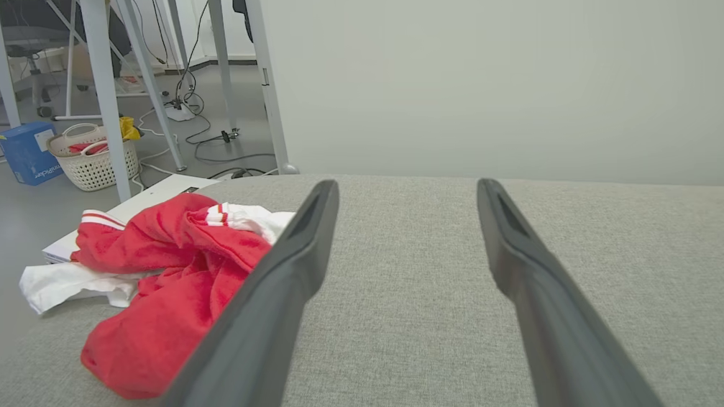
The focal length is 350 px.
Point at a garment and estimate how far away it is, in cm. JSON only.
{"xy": [187, 237], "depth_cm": 23.7}
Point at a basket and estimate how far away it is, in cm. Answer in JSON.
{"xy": [88, 169], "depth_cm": 115.9}
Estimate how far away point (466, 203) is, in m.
0.406
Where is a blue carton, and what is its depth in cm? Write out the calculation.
Position in the image: (24, 140)
Endpoints: (22, 125), (41, 182)
Span in the image = √((41 − 22)² + (182 − 125)²) = 60 px
True span ≈ 21.4 cm
Distance from the camera = focal length × true span ÷ span in the image = 350 × 21.4 ÷ 60 = 124.8 cm
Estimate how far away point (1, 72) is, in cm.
120.5
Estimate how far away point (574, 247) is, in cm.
32.7
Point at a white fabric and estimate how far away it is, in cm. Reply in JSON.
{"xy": [59, 282], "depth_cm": 31.0}
